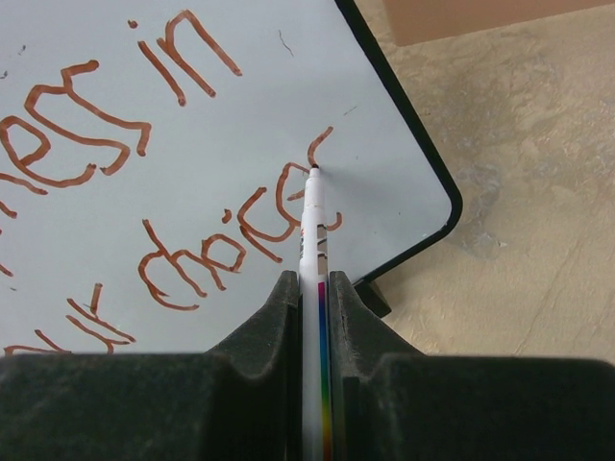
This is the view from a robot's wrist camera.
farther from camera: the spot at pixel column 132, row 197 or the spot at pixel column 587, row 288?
The spot at pixel column 587, row 288.

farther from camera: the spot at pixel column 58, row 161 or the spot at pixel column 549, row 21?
The spot at pixel column 549, row 21.

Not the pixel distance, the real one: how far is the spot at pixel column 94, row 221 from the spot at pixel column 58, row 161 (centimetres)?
3.1 centimeters.

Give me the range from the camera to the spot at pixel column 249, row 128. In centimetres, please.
17.0 centimeters.

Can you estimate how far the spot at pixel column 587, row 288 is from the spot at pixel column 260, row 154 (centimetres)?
18.8 centimeters.

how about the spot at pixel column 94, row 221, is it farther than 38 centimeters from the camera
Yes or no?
No.

